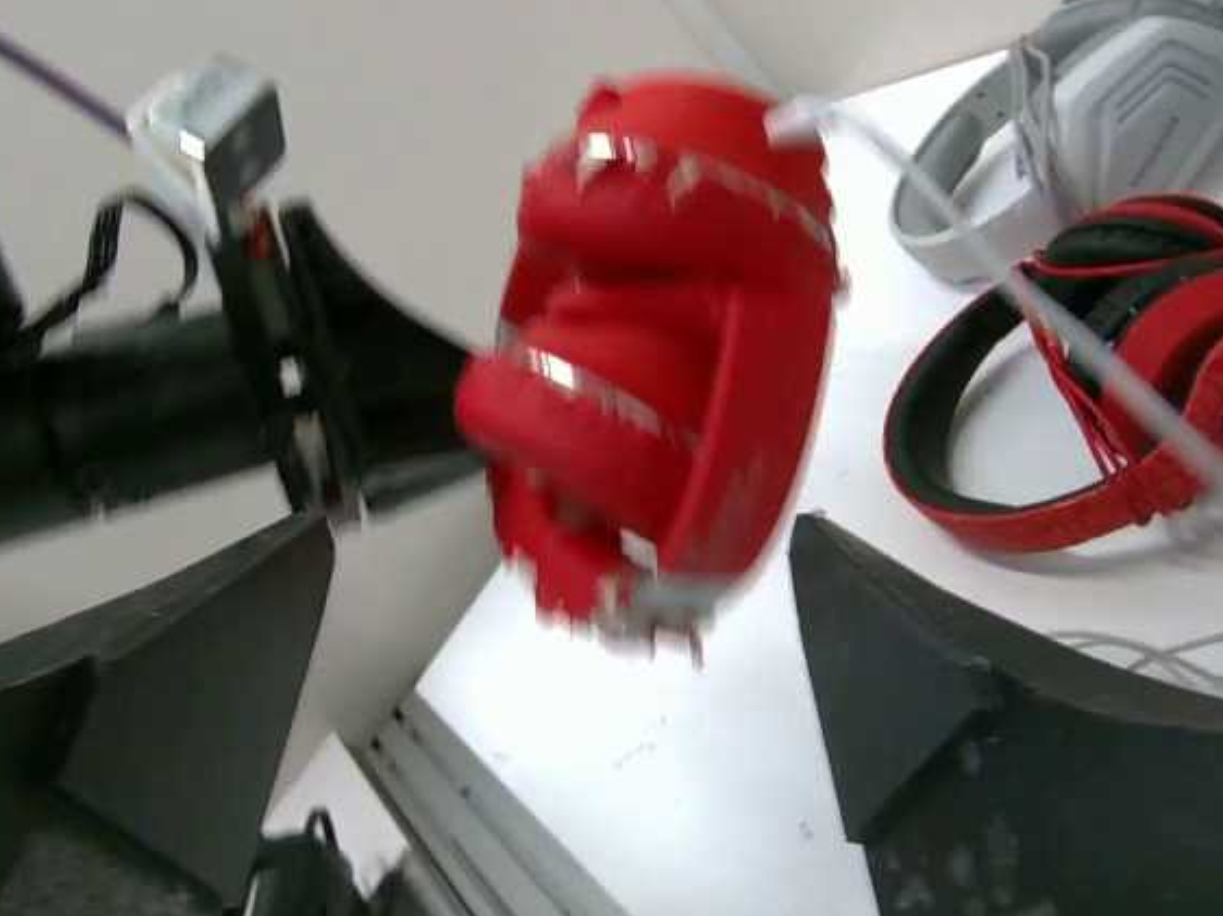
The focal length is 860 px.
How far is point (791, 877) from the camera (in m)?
0.38
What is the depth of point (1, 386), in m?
0.24
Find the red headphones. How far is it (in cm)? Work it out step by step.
Position in the image: (640, 401)
Endpoints: (569, 617), (735, 88)
Size in the image = sqrt((735 - 569)^2 + (617 - 88)^2) = 554 px
Actual size ≈ 13.4 cm
Depth = focal length * actual size / size in the image = 860 * 13.4 / 554 = 20.8 cm
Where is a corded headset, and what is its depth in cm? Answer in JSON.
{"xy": [1119, 94], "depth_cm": 43.5}
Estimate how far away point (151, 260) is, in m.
0.63
